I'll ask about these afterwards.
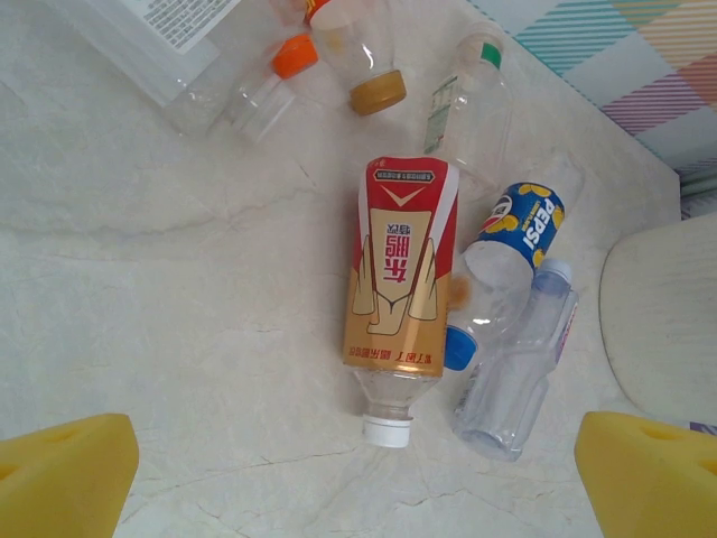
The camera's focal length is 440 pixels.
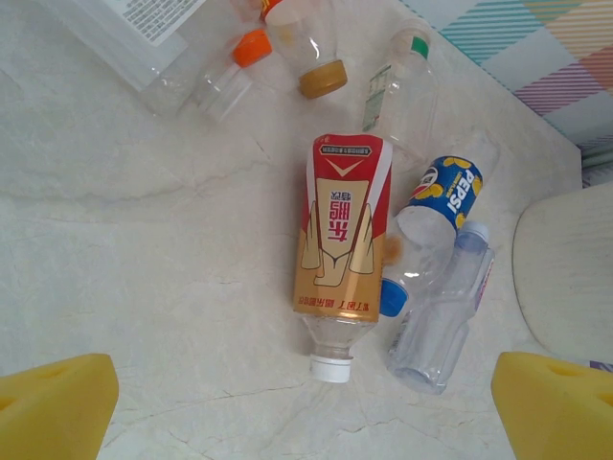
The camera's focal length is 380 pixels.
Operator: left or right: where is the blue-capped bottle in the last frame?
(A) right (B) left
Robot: (A) right
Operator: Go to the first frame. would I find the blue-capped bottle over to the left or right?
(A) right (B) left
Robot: (A) right
